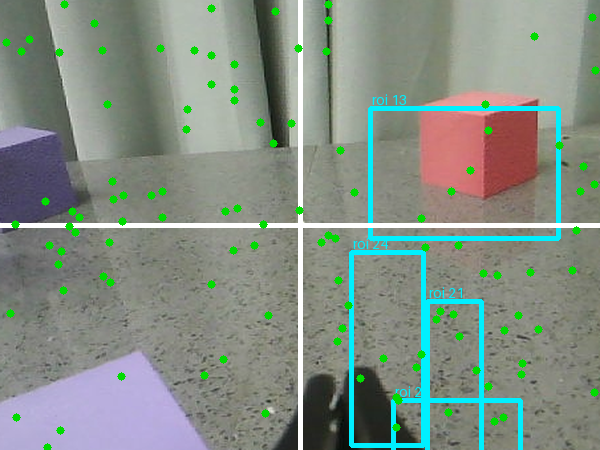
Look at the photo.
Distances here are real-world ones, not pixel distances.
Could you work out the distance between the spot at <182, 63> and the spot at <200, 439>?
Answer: It's about 0.532 metres.
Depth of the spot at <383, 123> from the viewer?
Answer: The camera is 0.641 metres from the spot at <383, 123>.
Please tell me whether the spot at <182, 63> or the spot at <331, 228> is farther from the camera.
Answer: The spot at <182, 63> sits farther back.
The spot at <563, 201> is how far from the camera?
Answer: Approximately 0.434 metres.
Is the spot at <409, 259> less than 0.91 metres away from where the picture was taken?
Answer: Yes.
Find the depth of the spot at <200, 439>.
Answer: 0.160 metres, roughly.
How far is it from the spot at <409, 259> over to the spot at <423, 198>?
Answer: Just about 0.101 metres.
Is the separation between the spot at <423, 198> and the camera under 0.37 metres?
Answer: No.
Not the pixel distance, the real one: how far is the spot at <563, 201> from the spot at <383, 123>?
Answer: Somewhere around 0.243 metres.
